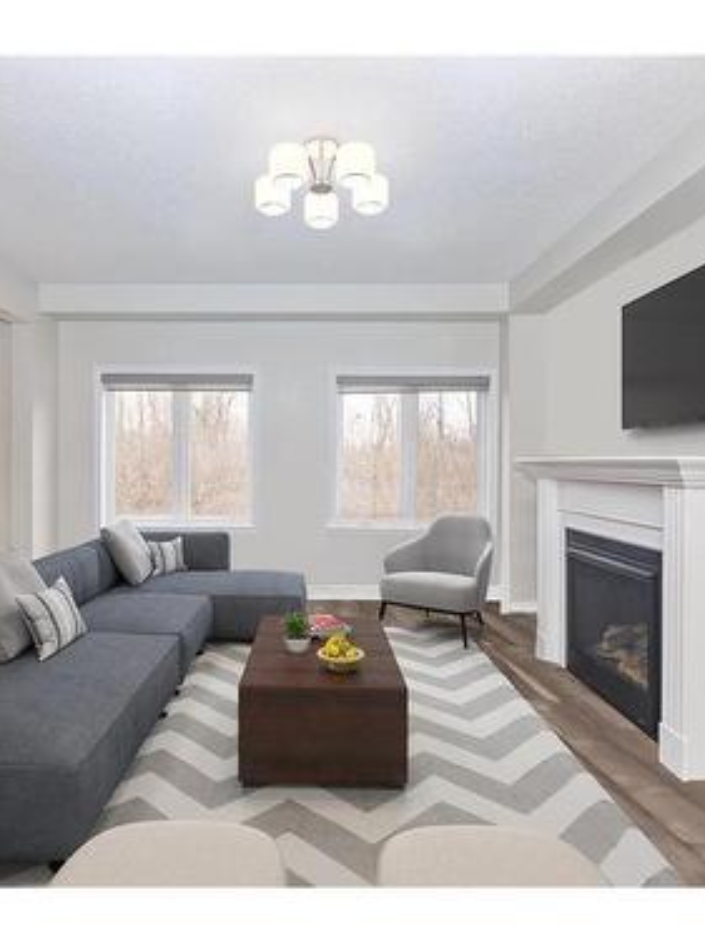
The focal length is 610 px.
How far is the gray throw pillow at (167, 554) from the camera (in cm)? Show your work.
Opposite edges: (164, 540), (169, 574)
True size ≈ 24.9 cm
Size in pixels = √((169 − 164)² + (574 − 540)²) = 34 px
Depth = focal length × true size / size in pixels = 610 × 24.9 / 34 = 446.7 cm
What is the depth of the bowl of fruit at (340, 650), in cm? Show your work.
Opposite edges: (316, 652), (364, 652)
True size ≈ 20.0 cm
Size in pixels = 364 − 316 = 48 px
Depth = focal length × true size / size in pixels = 610 × 20.0 / 48 = 254.2 cm
